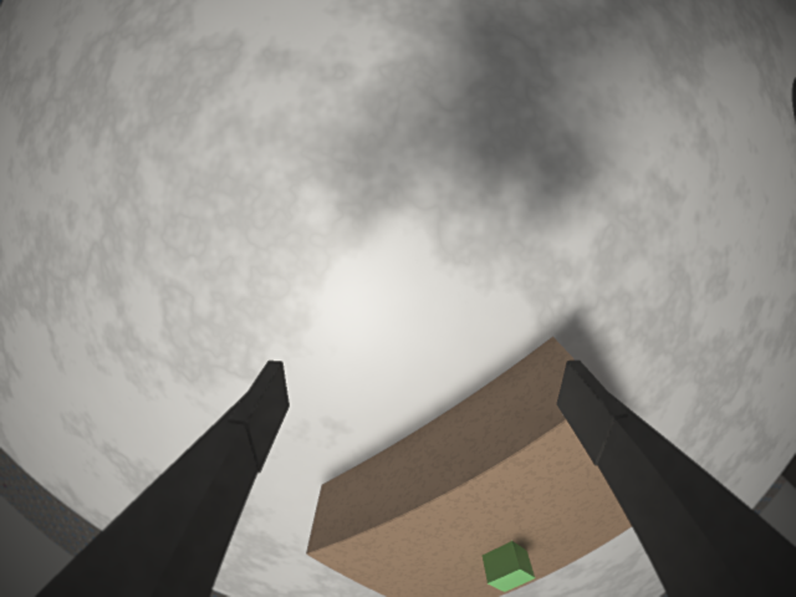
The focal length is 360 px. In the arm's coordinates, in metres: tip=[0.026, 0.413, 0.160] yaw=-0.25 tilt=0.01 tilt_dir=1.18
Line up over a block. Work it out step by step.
Block: pixel (508, 566)
Where the gripper would land: (413, 288)
Gap right in the image ≈ 0.064 m
Gap up in the image ≈ -0.159 m
Image right, in the arm's axes = (cos(yaw), sin(yaw)) = (cos(-0.25), sin(-0.25)) = (0.969, -0.247)
Image up, in the arm's axes = (-sin(yaw), cos(yaw)) = (0.247, 0.969)
Move = gap right × image right + gap up × image up = 0.064 × (0.969, -0.247) + (-0.159) × (0.247, 0.969) = (0.023, -0.170) m
Goal = tip + move = (0.026, 0.413) + (0.023, -0.170) = (0.049, 0.243) m
Distance to move = √(0.023² + (-0.170)²) = 0.172 m
Lined up before the move (within 0.02 m)? 0.172 ≥ 0.02, so no
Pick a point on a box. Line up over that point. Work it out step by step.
Box: pixel (470, 493)
Where the gripper would land: (413, 288)
Gap right in the image ≈ 0.033 m
Gap up in the image ≈ -0.098 m
Image right, in the arm's axes = (cos(yaw), sin(yaw)) = (cos(-0.25), sin(-0.25)) = (0.969, -0.247)
Image up, in the arm's axes = (-sin(yaw), cos(yaw)) = (0.247, 0.969)
Move = gap right × image right + gap up × image up = 0.033 × (0.969, -0.247) + (-0.098) × (0.247, 0.969) = (0.008, -0.103) m
Goal = tip + move = (0.026, 0.413) + (0.008, -0.103) = (0.034, 0.310) m
Distance to move = √(0.008² + (-0.103)²) = 0.103 m
Lined up before the move (within 0.02 m)? 0.103 ≥ 0.02, so no
